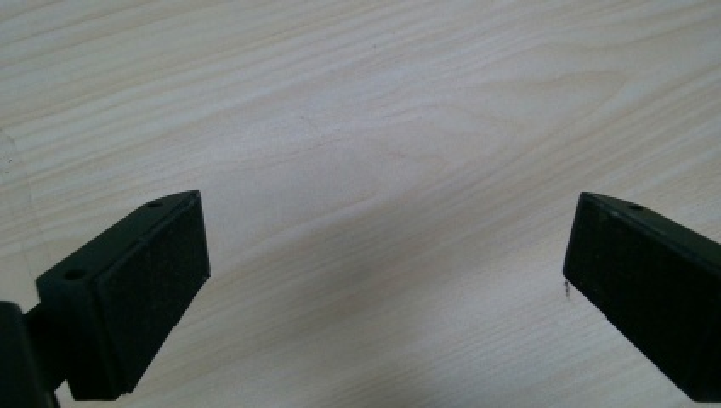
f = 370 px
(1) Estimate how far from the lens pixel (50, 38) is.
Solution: 16.6 centimeters
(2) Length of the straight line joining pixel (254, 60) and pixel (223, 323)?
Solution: 11.6 centimeters
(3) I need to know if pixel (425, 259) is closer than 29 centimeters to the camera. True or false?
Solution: true
